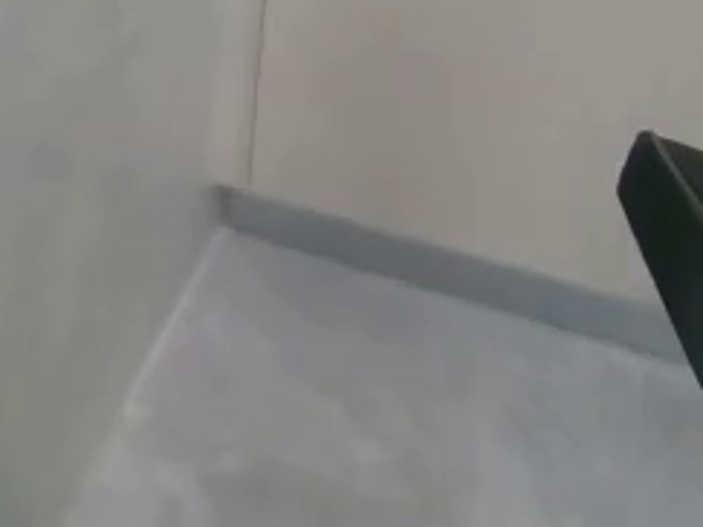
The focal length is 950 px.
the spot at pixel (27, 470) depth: 65.3 cm.
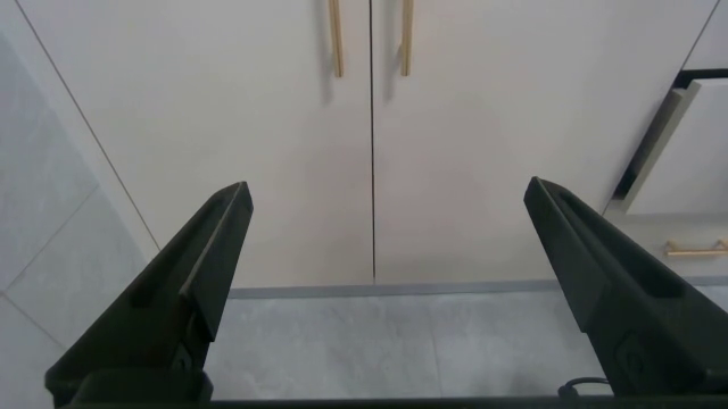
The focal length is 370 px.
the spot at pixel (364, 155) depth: 53.7 cm.
